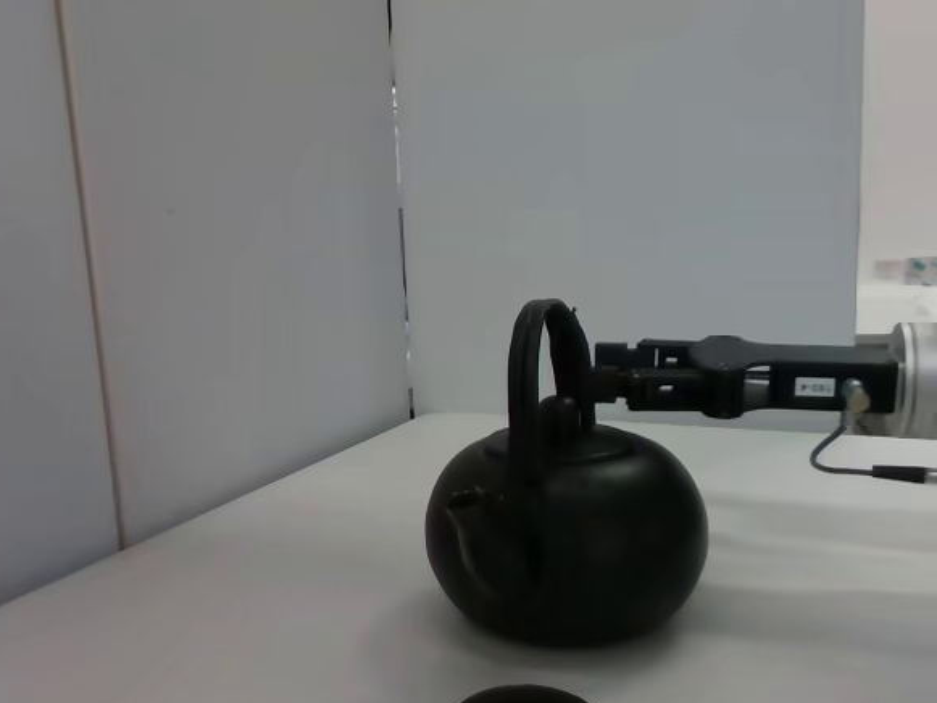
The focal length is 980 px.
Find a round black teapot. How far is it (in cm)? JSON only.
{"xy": [566, 528], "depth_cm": 42.0}
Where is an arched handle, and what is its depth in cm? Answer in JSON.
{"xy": [570, 347], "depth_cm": 48.7}
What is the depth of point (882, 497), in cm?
63.6
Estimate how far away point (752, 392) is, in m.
0.471
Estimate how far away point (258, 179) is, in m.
0.740
